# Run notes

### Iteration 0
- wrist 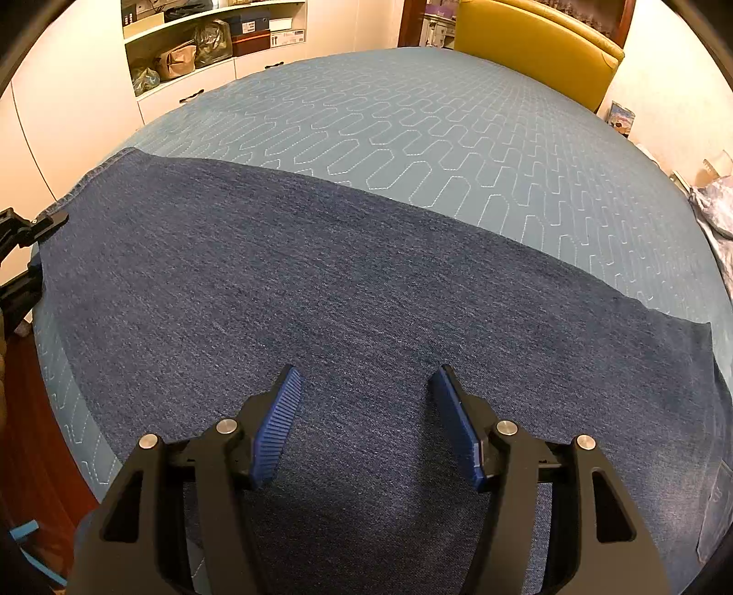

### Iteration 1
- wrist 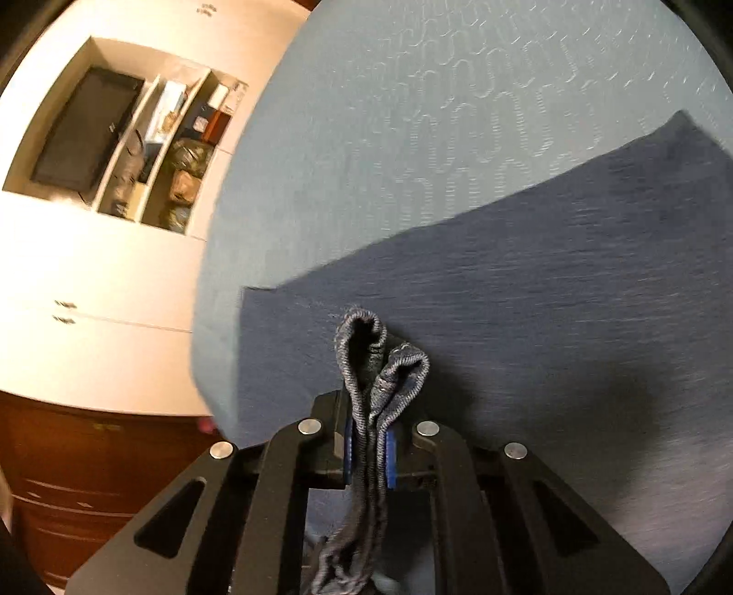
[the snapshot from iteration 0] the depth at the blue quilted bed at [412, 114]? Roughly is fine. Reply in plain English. The camera is separated from the blue quilted bed at [412, 114] by 0.28 metres.
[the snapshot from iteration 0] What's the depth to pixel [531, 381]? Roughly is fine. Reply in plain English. From the lens, pixel [531, 381] is about 0.12 metres away.
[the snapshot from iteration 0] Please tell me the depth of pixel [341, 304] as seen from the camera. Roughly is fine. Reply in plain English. The range from the camera to pixel [341, 304] is 0.13 metres.
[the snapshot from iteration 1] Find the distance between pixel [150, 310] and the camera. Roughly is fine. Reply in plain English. The camera is separated from pixel [150, 310] by 1.15 metres.
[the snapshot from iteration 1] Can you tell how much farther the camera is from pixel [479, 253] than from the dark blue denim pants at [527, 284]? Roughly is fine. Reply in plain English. The front-to-back separation from the dark blue denim pants at [527, 284] back to pixel [479, 253] is 0.02 metres.
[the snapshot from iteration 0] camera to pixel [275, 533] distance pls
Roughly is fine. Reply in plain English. The distance between the lens and pixel [275, 533] is 0.08 metres.
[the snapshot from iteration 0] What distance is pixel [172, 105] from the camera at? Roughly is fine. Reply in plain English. Pixel [172, 105] is at a depth of 0.31 metres.
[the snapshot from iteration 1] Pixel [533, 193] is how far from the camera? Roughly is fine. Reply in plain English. Pixel [533, 193] lies at roughly 0.14 metres from the camera.
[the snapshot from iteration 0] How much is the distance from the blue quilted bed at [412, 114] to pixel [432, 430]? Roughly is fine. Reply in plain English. Taking depth into account, the blue quilted bed at [412, 114] and pixel [432, 430] are 0.33 metres apart.
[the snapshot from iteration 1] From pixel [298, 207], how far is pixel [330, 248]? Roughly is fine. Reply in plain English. The distance separating pixel [298, 207] and pixel [330, 248] is roughly 0.10 metres.
